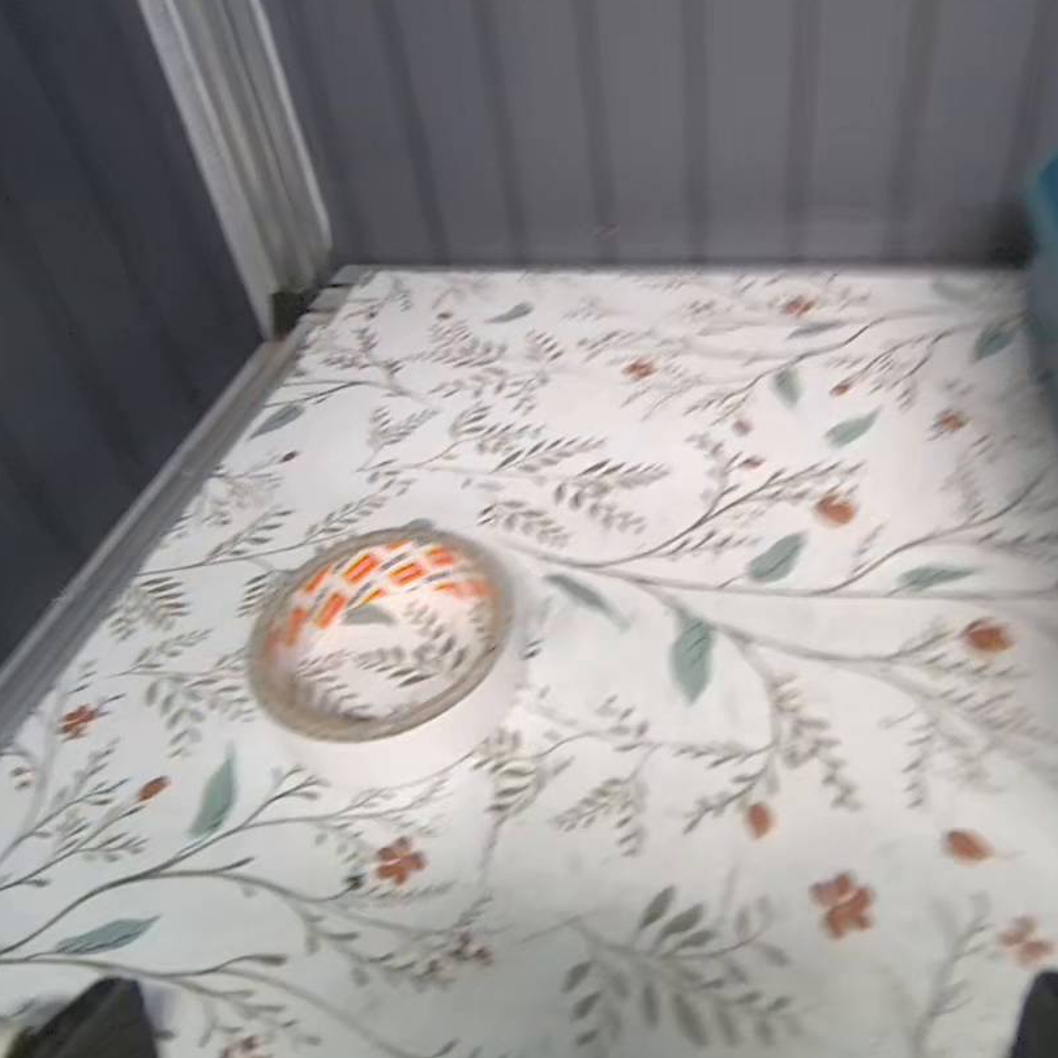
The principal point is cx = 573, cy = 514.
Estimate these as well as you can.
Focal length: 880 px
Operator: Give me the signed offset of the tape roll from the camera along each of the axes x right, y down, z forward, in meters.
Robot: (-0.067, 0.040, 0.318)
